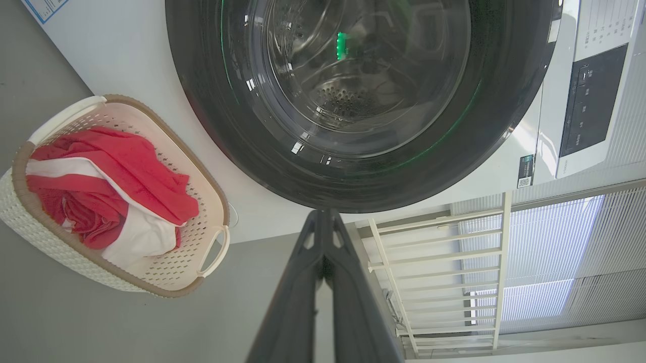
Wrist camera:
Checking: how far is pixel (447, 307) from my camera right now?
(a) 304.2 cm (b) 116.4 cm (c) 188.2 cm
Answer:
c
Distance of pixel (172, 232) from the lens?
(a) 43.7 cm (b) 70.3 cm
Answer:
a
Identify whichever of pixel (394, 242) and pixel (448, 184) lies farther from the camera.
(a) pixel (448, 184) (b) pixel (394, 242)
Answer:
b
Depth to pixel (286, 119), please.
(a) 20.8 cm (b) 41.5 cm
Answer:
b
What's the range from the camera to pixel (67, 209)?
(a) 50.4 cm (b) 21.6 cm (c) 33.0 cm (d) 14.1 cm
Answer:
c
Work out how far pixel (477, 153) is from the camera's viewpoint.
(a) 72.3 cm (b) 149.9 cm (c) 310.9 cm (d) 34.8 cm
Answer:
d
